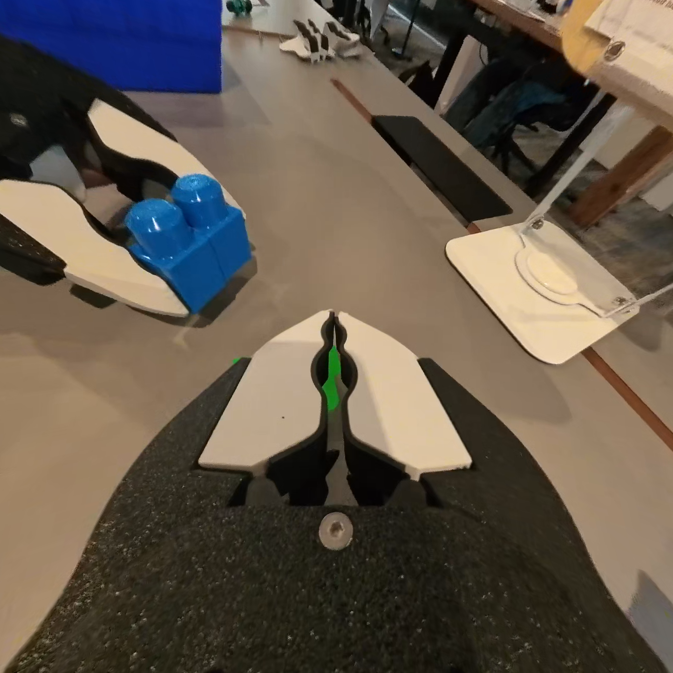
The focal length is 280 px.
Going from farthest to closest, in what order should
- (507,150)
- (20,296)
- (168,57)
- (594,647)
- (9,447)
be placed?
(507,150)
(168,57)
(20,296)
(9,447)
(594,647)

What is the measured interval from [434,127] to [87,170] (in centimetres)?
51.7

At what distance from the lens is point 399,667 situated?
0.04m

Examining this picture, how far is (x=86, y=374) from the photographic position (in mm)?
171

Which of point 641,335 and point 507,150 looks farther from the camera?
point 507,150

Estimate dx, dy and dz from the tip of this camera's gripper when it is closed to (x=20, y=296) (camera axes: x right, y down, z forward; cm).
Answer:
(-20.7, -1.6, 4.3)

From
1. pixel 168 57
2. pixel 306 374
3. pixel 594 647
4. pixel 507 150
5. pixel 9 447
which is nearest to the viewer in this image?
pixel 594 647

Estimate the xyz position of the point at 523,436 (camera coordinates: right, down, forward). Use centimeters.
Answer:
(14.5, 7.8, 21.9)

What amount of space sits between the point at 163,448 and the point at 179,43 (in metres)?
0.45

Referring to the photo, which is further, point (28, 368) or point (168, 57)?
point (168, 57)

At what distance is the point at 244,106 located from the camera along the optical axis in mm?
377

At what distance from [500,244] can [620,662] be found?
0.38 meters

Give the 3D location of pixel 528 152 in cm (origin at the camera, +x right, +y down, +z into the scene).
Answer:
(168.6, -161.3, 247.7)

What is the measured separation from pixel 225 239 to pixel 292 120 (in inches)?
12.59

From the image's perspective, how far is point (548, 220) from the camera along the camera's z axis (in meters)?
0.41

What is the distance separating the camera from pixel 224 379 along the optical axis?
0.283 feet

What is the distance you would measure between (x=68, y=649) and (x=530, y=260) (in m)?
0.41

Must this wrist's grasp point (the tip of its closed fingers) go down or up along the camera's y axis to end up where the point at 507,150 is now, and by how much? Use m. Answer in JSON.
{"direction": "up", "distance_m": 1.266}

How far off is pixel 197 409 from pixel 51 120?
17.6cm

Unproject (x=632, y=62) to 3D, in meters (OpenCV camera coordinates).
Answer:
(0.217, -0.201, 0.207)

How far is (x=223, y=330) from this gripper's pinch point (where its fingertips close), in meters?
0.10

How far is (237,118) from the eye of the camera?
1.174 feet

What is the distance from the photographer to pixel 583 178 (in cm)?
247.9

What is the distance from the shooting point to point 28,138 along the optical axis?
134 mm

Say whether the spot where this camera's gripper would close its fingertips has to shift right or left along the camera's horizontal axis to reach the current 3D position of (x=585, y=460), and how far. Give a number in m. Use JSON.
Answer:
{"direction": "right", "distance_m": 0.196}

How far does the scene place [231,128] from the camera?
34.2 cm

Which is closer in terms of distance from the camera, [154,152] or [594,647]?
[594,647]
